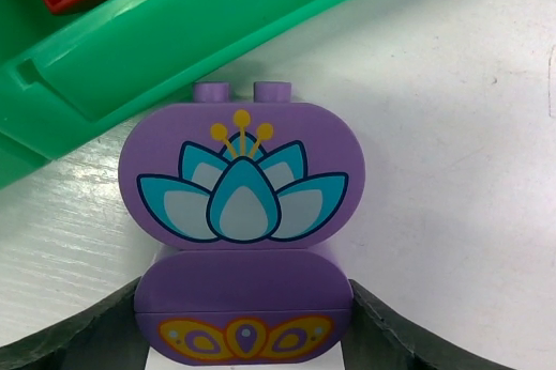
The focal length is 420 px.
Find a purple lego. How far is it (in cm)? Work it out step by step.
Location: (242, 185)
Edges: (139, 223), (344, 223)
Apparent size = 344 - 139 = 205 px
Real size ≈ 5.4 cm
Distance from the camera = focal length × real size / apparent size = 420 × 5.4 / 205 = 11.1 cm
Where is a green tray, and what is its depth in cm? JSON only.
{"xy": [15, 83], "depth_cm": 7.8}
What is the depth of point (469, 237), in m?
0.15
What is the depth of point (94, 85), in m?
0.09
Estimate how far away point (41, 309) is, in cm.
15.1
